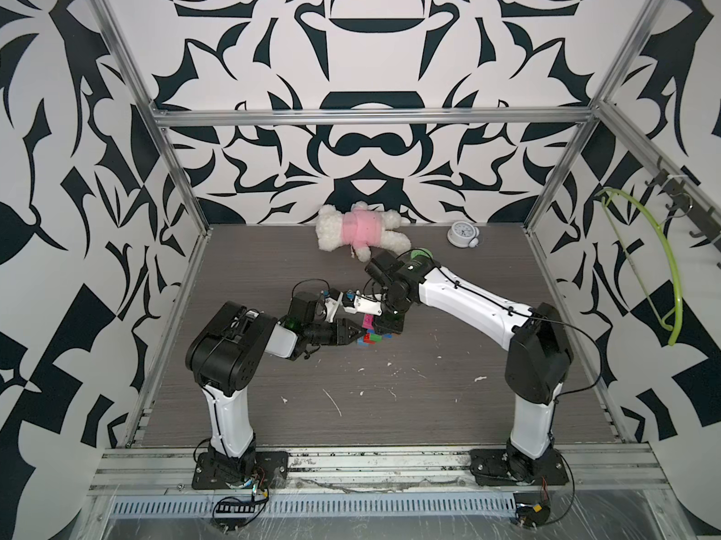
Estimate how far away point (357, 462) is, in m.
0.768
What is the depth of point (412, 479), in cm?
74.9
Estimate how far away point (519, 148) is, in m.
1.056
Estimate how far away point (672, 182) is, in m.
0.701
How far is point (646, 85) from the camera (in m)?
0.798
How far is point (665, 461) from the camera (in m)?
0.763
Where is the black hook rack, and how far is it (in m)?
(716, 236), 0.607 m
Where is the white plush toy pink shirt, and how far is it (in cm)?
(360, 227), 109.8 cm
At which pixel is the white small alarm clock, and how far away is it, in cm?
(463, 234), 116.0 cm
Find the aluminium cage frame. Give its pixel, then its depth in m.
(621, 490), 0.735 m
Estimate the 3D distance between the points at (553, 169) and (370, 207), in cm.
59.9
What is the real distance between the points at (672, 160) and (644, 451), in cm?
65.5
